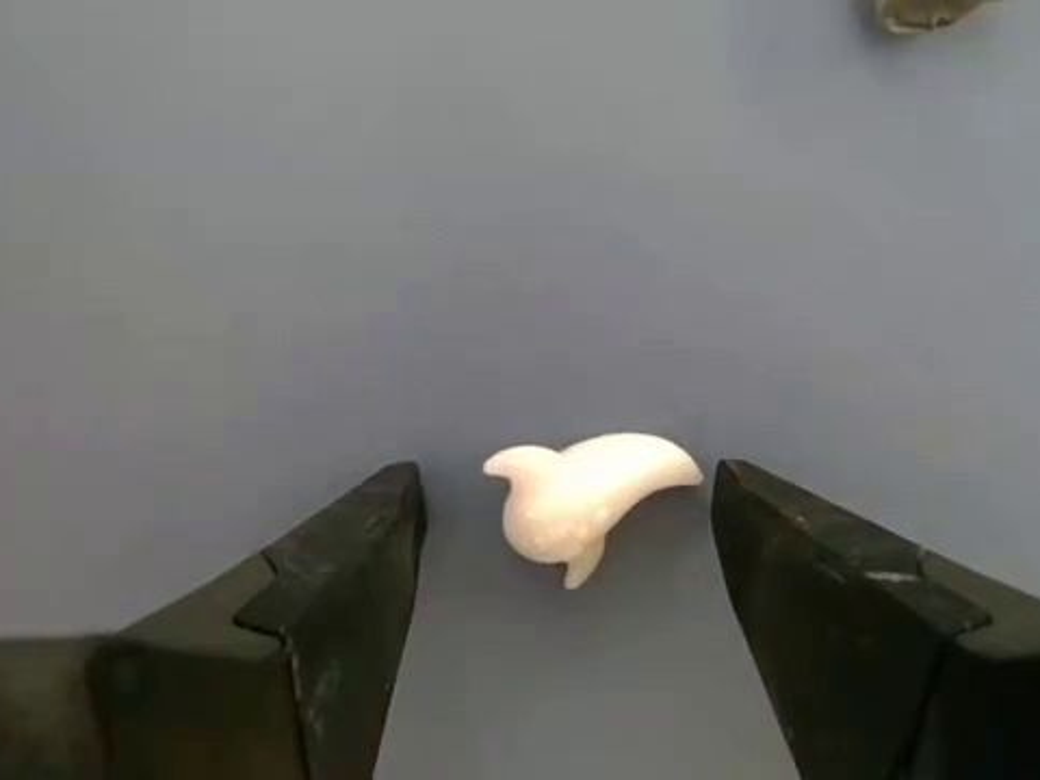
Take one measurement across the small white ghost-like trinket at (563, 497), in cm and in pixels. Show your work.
True span ≈ 2.4 cm
Opposite edges: (511, 542), (638, 434)
Span in the image = √((638 - 511)² + (542 - 434)²) = 167 px
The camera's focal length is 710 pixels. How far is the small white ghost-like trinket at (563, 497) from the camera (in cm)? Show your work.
Depth = focal length · true span / span in the image = 710 · 2.4 / 167 = 10.2 cm
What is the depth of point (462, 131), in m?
0.10
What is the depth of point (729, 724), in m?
0.11
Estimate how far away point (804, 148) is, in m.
0.10
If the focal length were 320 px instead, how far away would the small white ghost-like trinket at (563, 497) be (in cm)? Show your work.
Depth = focal length · true span / span in the image = 320 · 2.4 / 167 = 4.6 cm
